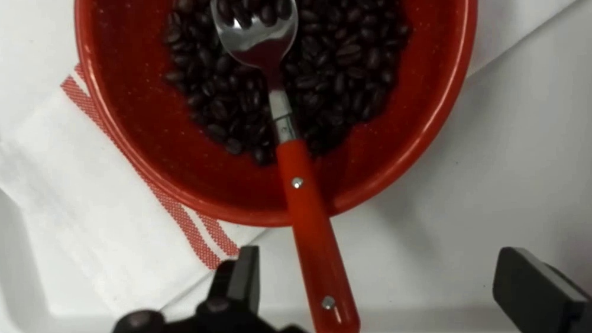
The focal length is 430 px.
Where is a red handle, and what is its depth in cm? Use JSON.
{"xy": [323, 271], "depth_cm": 17.1}
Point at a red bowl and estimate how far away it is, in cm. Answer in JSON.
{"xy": [231, 190], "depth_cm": 21.5}
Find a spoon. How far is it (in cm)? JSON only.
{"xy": [258, 43], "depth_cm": 21.7}
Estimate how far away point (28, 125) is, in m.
0.272
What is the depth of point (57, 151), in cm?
27.4
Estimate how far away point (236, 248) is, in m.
0.268
